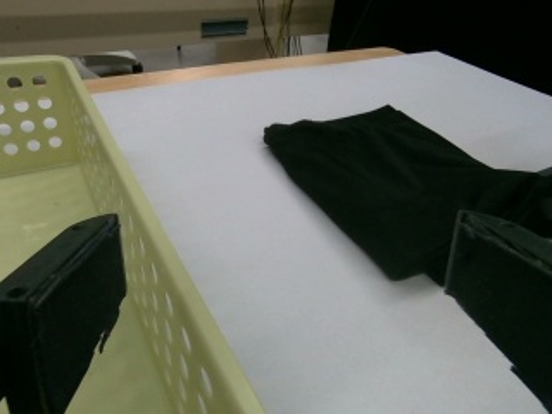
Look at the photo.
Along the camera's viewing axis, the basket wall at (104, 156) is 17.7 cm out.
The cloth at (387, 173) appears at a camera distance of 31.8 cm.
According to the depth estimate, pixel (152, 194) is 27.9 cm from the camera.
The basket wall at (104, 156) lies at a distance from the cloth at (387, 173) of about 22.5 cm.
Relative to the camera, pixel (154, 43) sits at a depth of 136.1 cm.
